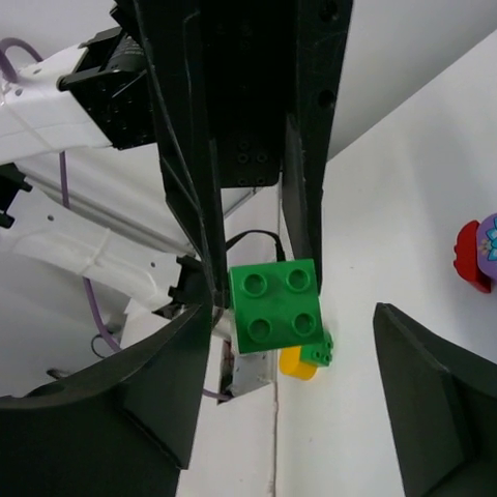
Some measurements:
> Would a 0.016 m slot accommodate the green lego at x=274, y=295 widthwise? True or false?
False.
> What distance separates the green lego at x=274, y=295 from the camera?
Approximately 0.147 m.
